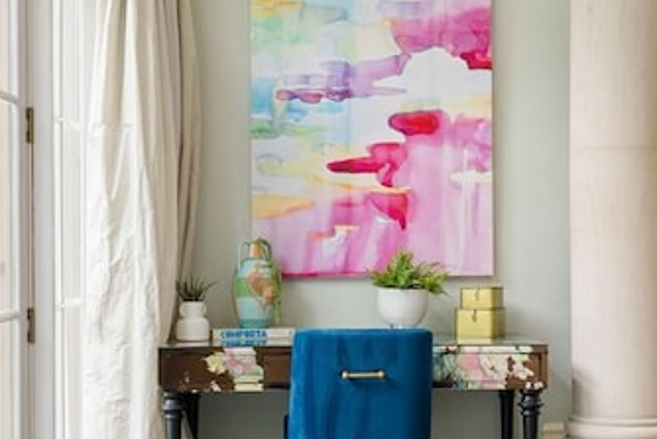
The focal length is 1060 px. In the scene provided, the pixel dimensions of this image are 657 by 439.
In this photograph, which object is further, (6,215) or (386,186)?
(386,186)

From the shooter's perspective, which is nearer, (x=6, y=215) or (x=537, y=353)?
(x=6, y=215)

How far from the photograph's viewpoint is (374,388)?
351 centimetres

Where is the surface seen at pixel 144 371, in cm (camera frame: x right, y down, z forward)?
(-64, 53, 372)

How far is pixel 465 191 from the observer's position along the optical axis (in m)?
4.26

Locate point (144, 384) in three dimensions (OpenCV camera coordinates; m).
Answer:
(-0.64, 0.57, 3.71)

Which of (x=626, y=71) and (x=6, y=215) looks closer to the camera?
(x=6, y=215)

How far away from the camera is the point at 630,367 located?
3.68m

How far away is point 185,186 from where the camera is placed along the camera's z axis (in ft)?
13.7

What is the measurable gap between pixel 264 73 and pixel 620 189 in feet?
4.91

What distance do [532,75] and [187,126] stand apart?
139 cm

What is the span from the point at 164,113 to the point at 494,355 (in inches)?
58.3

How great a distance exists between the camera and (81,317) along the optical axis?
12.9 feet

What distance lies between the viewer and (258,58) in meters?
4.31

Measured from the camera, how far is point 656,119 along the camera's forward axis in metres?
3.72

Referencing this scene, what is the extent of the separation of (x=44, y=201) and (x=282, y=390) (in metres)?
1.21

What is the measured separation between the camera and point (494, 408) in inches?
168

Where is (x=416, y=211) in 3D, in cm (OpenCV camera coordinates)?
(35, -3, 426)

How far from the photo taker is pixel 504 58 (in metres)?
4.30

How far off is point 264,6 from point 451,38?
761mm

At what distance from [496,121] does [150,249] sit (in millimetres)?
1494
